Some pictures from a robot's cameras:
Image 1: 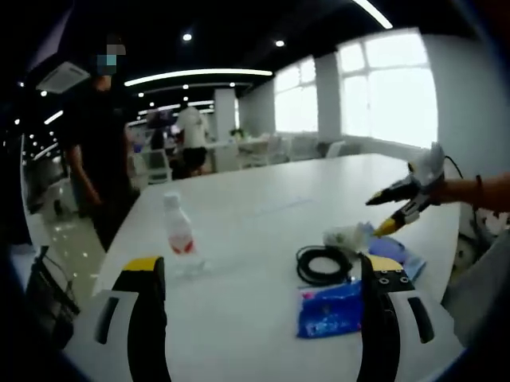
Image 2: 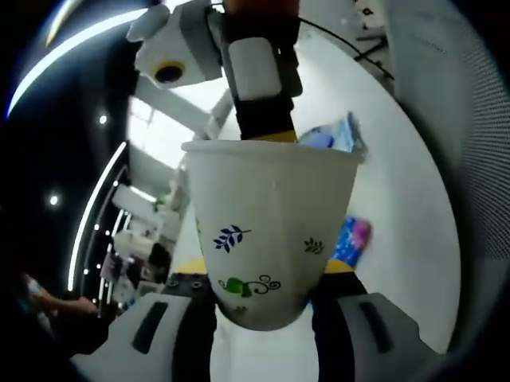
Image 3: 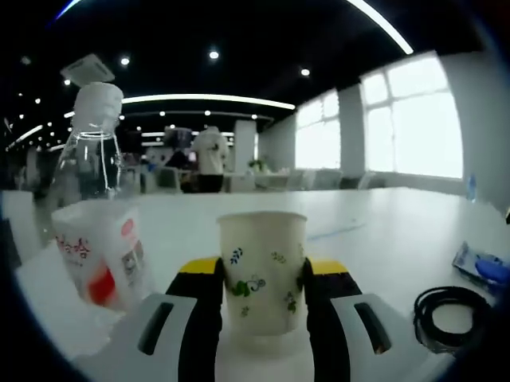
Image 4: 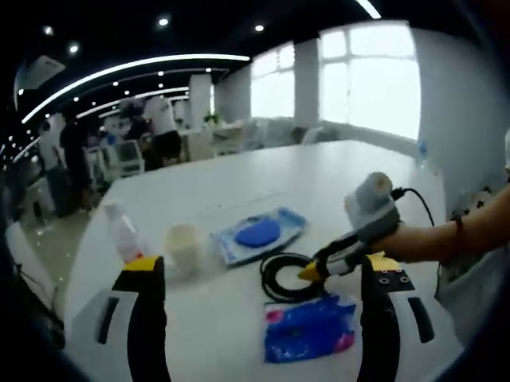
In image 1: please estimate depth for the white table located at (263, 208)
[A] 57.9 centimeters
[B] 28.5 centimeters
A
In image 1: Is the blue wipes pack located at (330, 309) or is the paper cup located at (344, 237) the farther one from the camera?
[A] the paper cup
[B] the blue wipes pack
A
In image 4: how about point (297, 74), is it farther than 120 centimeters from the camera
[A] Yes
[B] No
A
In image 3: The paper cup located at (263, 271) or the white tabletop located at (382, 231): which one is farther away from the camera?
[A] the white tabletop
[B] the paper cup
A
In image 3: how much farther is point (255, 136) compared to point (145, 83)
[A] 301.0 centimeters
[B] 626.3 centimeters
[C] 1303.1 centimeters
A
